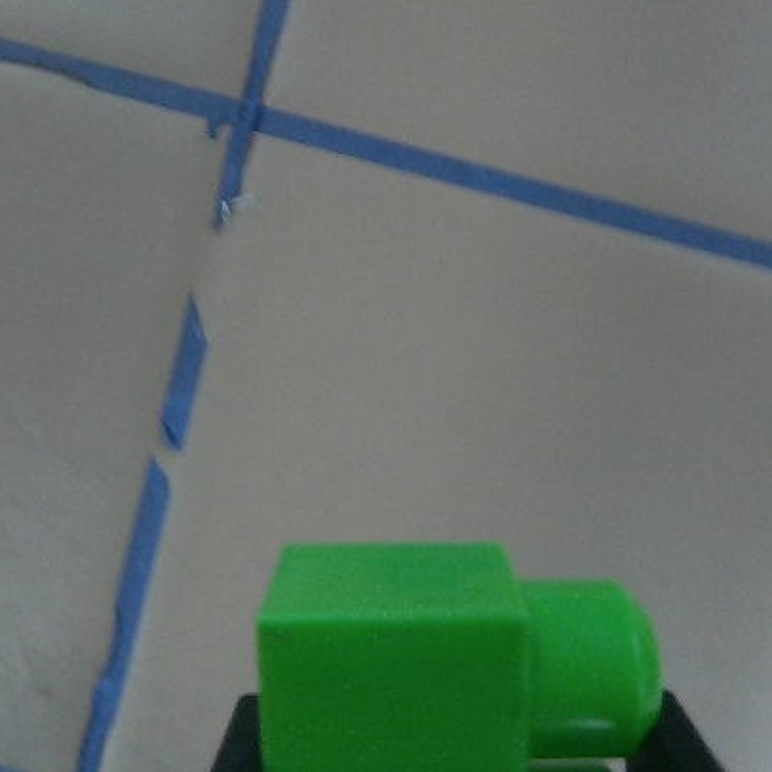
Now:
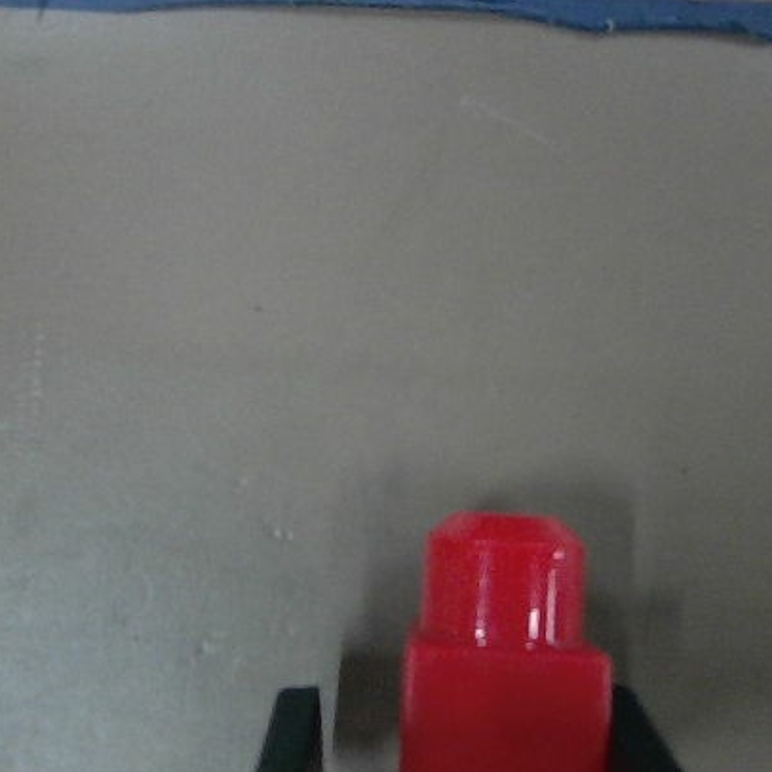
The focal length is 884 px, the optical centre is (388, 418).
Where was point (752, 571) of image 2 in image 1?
[19, 360]
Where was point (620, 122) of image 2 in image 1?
[4, 114]
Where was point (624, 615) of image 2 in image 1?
out of view
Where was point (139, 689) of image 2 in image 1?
out of view
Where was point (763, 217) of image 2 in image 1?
[68, 178]
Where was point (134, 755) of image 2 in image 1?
out of view
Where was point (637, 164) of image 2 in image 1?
[8, 138]
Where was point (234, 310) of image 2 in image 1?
out of view
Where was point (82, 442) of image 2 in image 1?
out of view
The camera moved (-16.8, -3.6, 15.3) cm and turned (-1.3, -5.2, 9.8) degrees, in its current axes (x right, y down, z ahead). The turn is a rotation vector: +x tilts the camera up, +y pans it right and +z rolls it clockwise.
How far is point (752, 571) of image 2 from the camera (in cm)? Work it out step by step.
Same point in image 1: (19, 360)
Lens distortion: small
With the camera's turn undone = (19, 360) rotated by (1.3, 5.2, -9.8) degrees = (103, 397)
Disparity in x = 103 - 752 = -649 px
Pixels from centre = 103 - 388 = -285 px
Depth = (focal length * move right - pixels from centre * move ahead) / disparity = (884 * (-16.8) - (-285) * 15.3) / (-649) = (-14851.2 - (-4360.5)) / (-649) = -10490.7 / (-649) = 16.2 cm
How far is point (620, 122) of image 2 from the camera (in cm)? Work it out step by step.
Same point in image 1: (4, 114)
Lens distortion: small
With the camera's turn undone = (4, 114) rotated by (1.3, 5.2, -9.8) degrees = (48, 164)
Disparity in x = 48 - 620 = -572 px
Pixels from centre = 48 - 388 = -340 px
Depth = (focal length * move right - pixels from centre * move ahead) / disparity = (884 * (-16.8) - (-340) * 15.3) / (-572) = (-14851.2 - (-5202)) / (-572) = -9649.2 / (-572) = 16.9 cm
